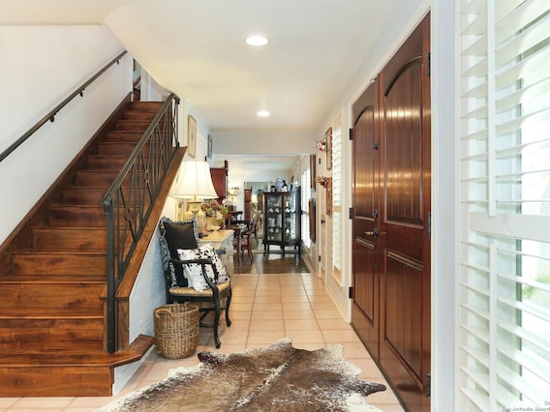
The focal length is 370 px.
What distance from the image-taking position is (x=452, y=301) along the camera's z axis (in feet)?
5.02

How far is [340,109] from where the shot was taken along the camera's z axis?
13.3 feet

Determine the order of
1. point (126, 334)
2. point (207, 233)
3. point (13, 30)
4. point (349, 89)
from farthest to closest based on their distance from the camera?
point (207, 233)
point (349, 89)
point (13, 30)
point (126, 334)

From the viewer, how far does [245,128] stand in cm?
607

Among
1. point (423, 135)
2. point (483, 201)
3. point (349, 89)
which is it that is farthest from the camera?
point (349, 89)

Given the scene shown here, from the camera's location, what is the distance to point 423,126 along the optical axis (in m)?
1.82

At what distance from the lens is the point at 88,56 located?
4.22m

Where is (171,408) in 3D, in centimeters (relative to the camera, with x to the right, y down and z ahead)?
(-58, 115, 207)

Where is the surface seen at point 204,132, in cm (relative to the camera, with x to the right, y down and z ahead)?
(-107, -112, 561)

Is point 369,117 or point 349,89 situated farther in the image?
point 349,89

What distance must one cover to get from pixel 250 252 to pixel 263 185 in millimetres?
5924

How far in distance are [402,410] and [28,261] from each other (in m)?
2.91

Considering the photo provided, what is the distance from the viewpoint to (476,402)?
4.15ft

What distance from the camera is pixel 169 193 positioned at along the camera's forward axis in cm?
364

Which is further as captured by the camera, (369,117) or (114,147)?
(114,147)

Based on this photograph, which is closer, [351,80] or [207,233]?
[351,80]

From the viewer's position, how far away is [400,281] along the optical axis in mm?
2182

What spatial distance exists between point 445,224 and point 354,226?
5.76 feet

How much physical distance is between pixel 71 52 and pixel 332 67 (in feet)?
9.02

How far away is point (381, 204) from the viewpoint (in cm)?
252

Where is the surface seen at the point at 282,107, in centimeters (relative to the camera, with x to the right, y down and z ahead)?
(9, -127, 476)

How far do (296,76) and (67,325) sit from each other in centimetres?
283

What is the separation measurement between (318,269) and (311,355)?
126 inches
